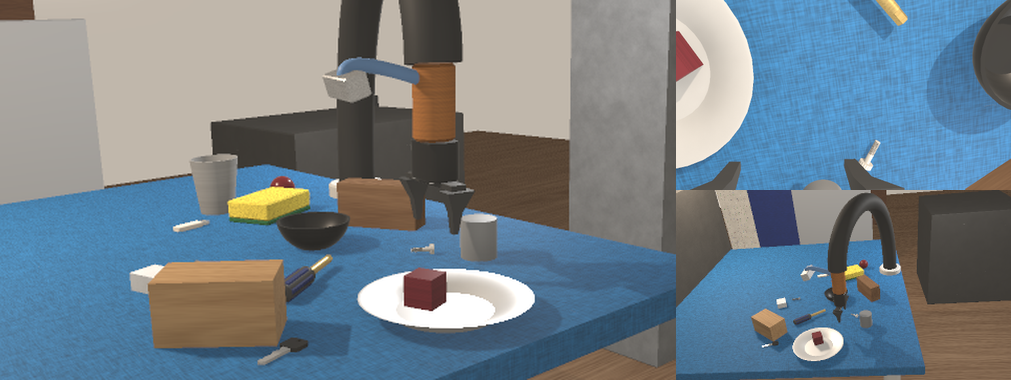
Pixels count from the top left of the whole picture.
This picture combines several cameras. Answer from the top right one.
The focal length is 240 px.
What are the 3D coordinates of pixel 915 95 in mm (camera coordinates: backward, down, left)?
(-218, 0, -58)

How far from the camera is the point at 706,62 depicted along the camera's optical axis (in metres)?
0.167

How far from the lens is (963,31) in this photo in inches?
8.22

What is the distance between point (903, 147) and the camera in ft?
0.757

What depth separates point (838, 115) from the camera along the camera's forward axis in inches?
8.18

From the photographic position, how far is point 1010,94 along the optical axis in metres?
0.214

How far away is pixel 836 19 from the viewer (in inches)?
7.23

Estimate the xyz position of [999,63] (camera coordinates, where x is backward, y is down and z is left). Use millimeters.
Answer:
(-220, -26, -121)

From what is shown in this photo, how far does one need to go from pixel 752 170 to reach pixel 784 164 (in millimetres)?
28

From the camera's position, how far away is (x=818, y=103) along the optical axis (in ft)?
0.658

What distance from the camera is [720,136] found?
175mm
